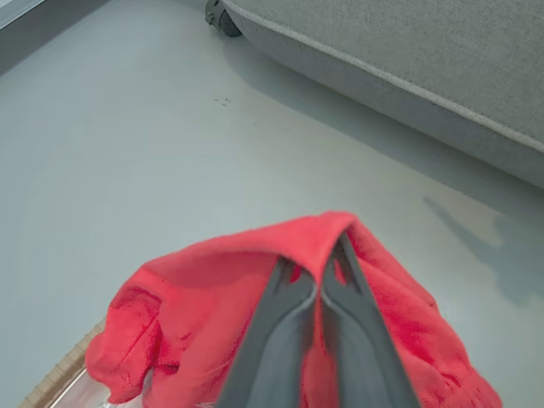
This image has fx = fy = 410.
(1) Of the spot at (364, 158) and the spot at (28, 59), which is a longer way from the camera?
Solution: The spot at (28, 59) is further.
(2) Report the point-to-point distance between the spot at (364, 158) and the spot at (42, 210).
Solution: ~34.5 cm
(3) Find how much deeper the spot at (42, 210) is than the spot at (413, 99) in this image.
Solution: Depth difference is 5.8 cm.
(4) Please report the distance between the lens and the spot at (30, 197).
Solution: That's 43.1 cm.
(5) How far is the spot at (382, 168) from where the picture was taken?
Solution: I'd estimate 44.5 cm.
